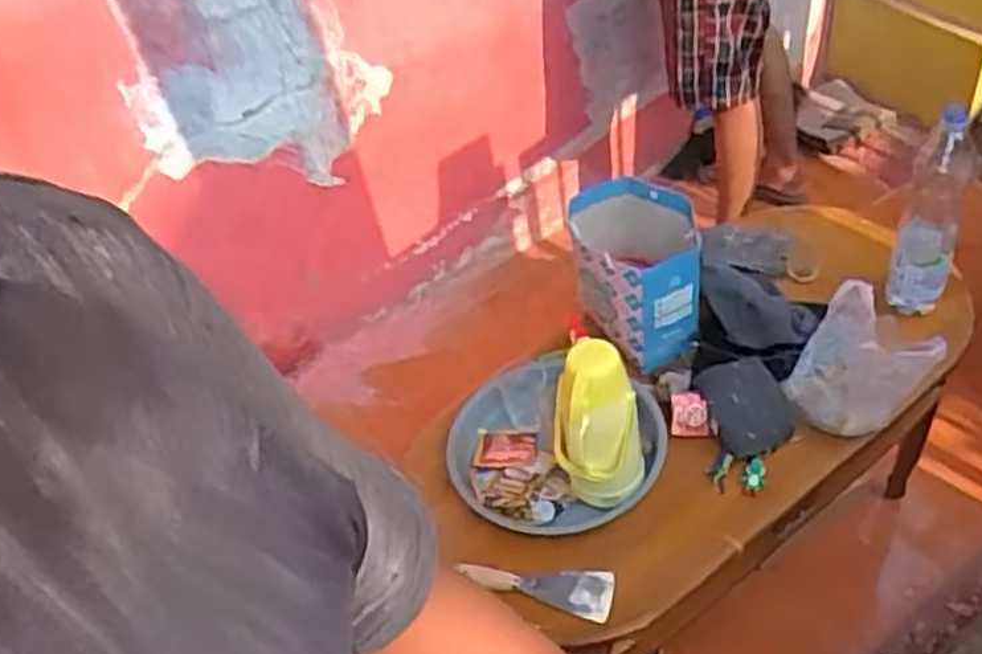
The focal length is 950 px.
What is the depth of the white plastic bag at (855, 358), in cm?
132.2
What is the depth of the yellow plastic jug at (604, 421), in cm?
117.9
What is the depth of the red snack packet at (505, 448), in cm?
132.4
